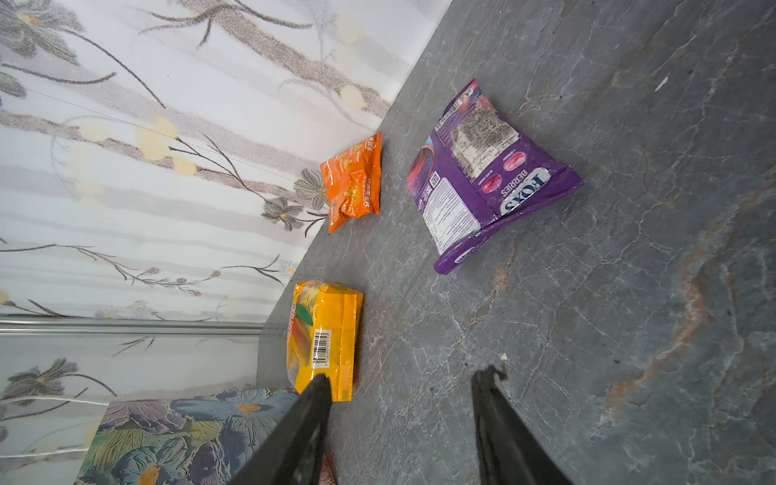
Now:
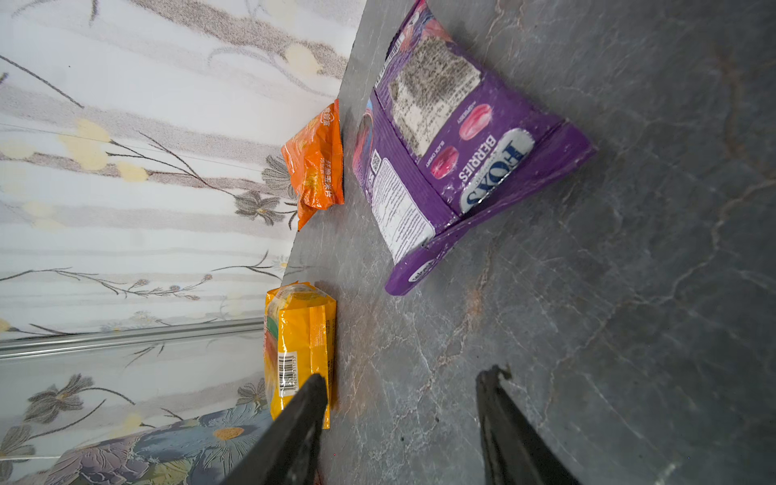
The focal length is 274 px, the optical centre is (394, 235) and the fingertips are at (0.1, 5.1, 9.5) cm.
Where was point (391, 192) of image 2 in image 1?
[447, 200]
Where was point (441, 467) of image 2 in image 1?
[468, 398]
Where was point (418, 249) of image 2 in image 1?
[466, 238]
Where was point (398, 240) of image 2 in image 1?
[449, 233]
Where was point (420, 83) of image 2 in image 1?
[476, 133]
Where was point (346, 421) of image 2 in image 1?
[368, 394]
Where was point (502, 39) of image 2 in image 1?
[529, 115]
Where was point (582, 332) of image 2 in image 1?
[573, 284]
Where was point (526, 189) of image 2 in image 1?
[544, 201]
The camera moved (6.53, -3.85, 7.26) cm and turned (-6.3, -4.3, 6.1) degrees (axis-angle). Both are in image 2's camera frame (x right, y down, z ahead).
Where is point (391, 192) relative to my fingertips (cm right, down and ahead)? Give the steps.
Match in image 1: (447, 200)
Lens distortion: small
Without the rotation = (447, 200) rotated by (6.3, 4.3, -6.1) degrees = (464, 161)
Shift in x = 464 − 391 = 73 px
Pixels from centre = 464 − 394 = 70 px
Depth = (focal length × move right − pixels from centre × move ahead) ÷ shift = (274 × 6.53 − 70 × 7.26) ÷ 73 = (1789.22 − 508.2) ÷ 73 = 1281.02 ÷ 73 = 17.5 cm
Right of the camera = (x − centre x) × depth ÷ focal length = (391 − 394) × 17.5 ÷ 274 = -0.2 cm
Down from the camera = (y − centre y) × depth ÷ focal length = (192 − 235) × 17.5 ÷ 274 = -2.7 cm
From the fingertips = (right, down, depth) − fingertips = (-0.2, -2.7, 17.5) − (0.1, 5.1, 9.5) = (-0.3, -7.8, 8.0) cm
Would the fingertips close on that exact spot? no
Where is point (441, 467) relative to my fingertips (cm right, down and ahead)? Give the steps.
Match in image 1: (468, 398)
Lens distortion: small
Without the rotation = (468, 398) rotated by (6.3, 4.3, -6.1) degrees = (501, 354)
Shift in y = 354 − 467 = -113 px
Pixels from centre = 354 − 235 = 119 px
Depth = (focal length × move down − pixels from centre × move ahead) ÷ shift = (274 × (-3.85) − 119 × 7.26) ÷ (-113) = (-1054.9 − 863.94) ÷ (-113) = -1918.84 ÷ (-113) = 17.0 cm
Right of the camera ≈ 2.9 cm
Down from the camera ≈ 13.5 cm
From the fingertips = (right, down, depth) − fingertips = (2.9, 13.5, 17.0) − (0.1, 5.1, 9.5) = (2.8, 8.4, 7.5) cm
Would the fingertips close on that exact spot? no
